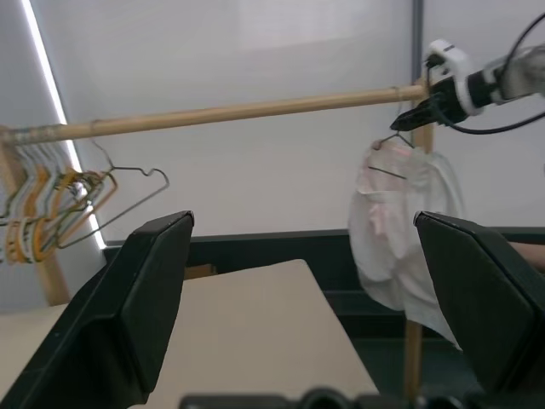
**Question:** Depth reading at the surface at x=162, y=232? A rough figure will do.
**Answer:** About 82mm.

**Question:** What is the distance between the camera and the wooden rail at x=238, y=110? A rough figure will do.
**Answer:** About 643mm.

**Question:** Can you see whether the surface at x=410, y=369 or the surface at x=173, y=233 is farther from the camera?
**Answer:** The surface at x=410, y=369.

**Question:** the depth at the surface at x=496, y=276? A rough figure will do.
**Answer:** About 70mm.

**Question:** how far is the wooden rail at x=238, y=110 from the surface at x=472, y=277 in real life
A rough figure will do.
**Answer:** About 608mm.

**Question:** What's the spatial distance between the surface at x=361, y=252 and the surface at x=410, y=369? A rough figure will do.
**Answer:** About 354mm.

